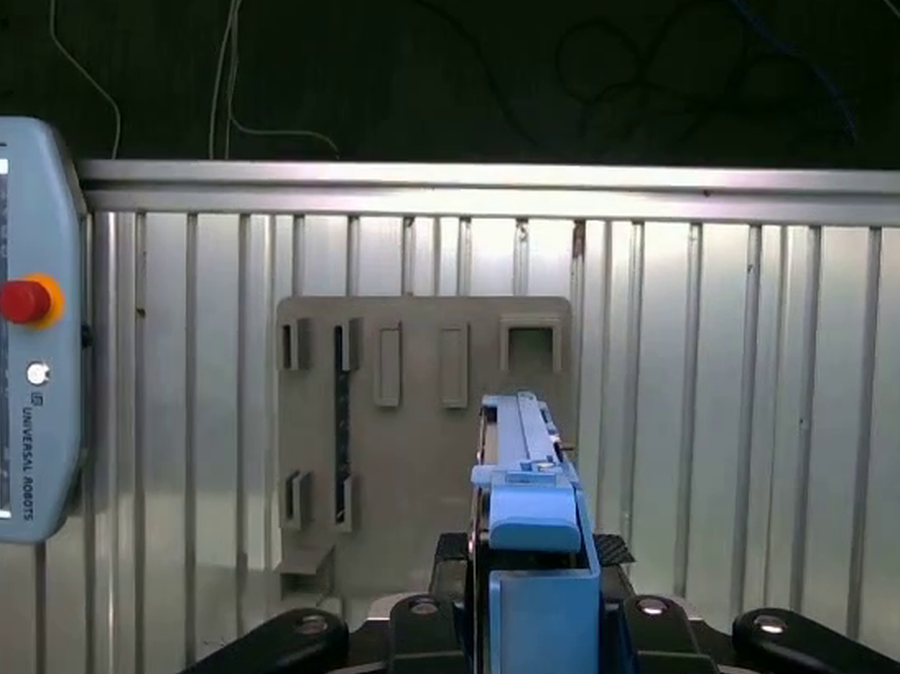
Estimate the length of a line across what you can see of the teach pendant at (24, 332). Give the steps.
True size ≈ 29.3 cm
Edges: (24, 119), (24, 543)
Apparent size = 543 - 119 = 424 px
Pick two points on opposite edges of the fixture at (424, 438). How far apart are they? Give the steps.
True size ≈ 20.3 cm
Edges: (424, 298), (424, 582)
Apparent size = 582 - 298 = 284 px
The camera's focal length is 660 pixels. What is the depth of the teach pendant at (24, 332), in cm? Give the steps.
Distance from the camera = focal length * true size / apparent size = 660 * 29.3 / 424 = 45.6 cm
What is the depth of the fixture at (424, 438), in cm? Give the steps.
Distance from the camera = focal length * true size / apparent size = 660 * 20.3 / 284 = 47.2 cm
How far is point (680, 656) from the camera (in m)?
0.096
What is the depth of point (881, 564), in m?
0.444
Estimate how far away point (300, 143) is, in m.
1.319
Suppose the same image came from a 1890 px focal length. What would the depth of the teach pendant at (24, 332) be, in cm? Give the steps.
Distance from the camera = focal length * true size / apparent size = 1890 * 29.3 / 424 = 130.6 cm
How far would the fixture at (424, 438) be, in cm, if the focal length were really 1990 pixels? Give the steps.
Distance from the camera = focal length * true size / apparent size = 1990 * 20.3 / 284 = 142.2 cm
